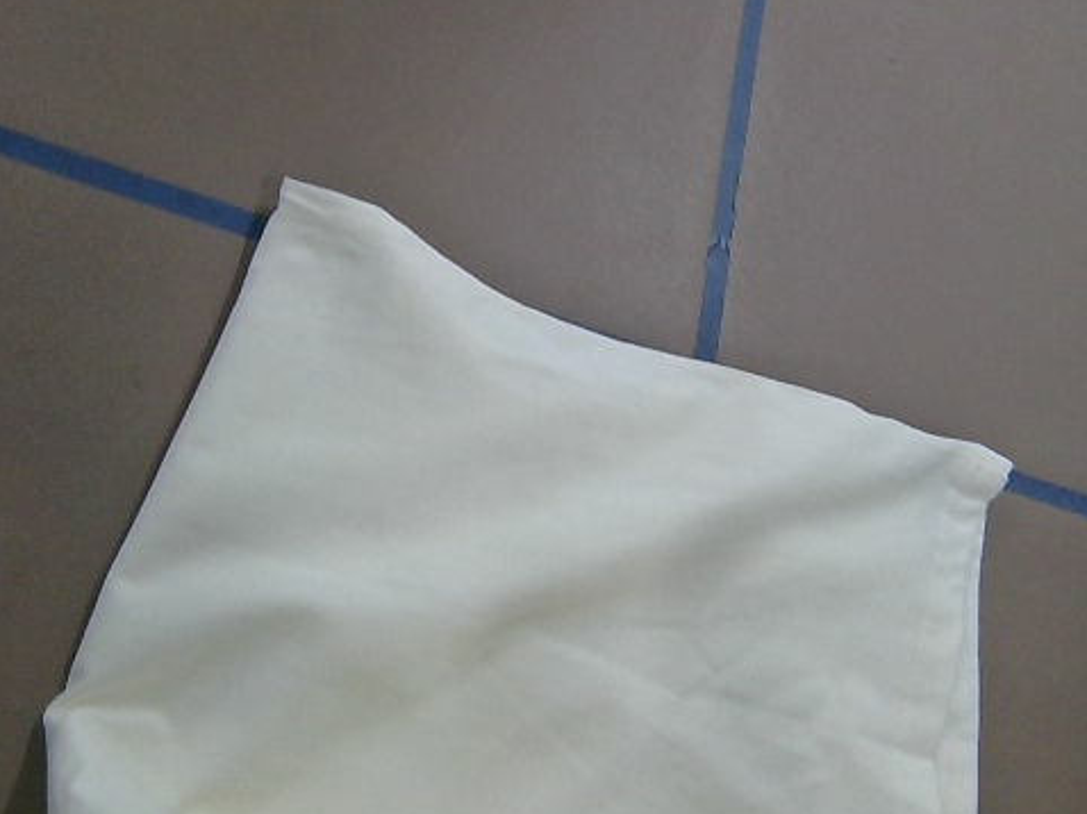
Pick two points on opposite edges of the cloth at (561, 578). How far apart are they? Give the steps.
True size ≈ 32.8 cm
Edge pixels: (109, 574), (975, 583)
Size in the image = √((975 - 109)² + (583 - 574)²) = 866 px
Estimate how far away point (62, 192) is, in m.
0.358
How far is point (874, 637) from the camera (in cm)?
41.1
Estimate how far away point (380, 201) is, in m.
0.397
